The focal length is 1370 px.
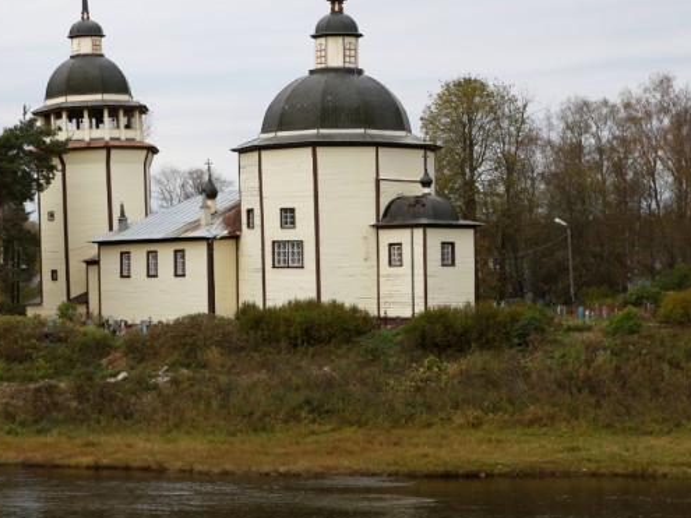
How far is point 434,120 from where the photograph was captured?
55530 millimetres

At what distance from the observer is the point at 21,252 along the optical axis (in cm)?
5329

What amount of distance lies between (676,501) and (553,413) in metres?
7.70

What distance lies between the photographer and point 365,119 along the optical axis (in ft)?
142

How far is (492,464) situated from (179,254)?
1956 centimetres

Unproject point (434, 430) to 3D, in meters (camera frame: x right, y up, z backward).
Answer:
(2.12, -4.09, -33.15)

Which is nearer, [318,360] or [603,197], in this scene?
[318,360]

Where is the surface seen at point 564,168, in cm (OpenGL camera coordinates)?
(989, 412, -6280)

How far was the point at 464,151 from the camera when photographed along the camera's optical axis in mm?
55429

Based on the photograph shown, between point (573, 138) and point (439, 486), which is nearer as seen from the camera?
point (439, 486)

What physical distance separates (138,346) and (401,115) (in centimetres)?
1124

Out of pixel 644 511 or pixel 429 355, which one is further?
pixel 429 355

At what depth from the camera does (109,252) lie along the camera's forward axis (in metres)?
48.8

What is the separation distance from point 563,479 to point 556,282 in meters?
32.2

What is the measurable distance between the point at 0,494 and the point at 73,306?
73.9 ft

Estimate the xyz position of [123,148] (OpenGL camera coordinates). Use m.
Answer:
(-8.94, 4.44, -54.90)

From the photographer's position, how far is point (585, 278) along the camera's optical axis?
59.6 m

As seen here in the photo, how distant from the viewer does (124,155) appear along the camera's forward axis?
2165 inches

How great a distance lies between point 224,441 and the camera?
33.0 m

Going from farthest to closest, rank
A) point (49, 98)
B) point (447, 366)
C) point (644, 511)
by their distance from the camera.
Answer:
point (49, 98) → point (447, 366) → point (644, 511)

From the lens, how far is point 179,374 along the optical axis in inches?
1529

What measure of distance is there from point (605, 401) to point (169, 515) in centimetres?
1291

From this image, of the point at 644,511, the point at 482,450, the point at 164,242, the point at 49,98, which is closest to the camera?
the point at 644,511
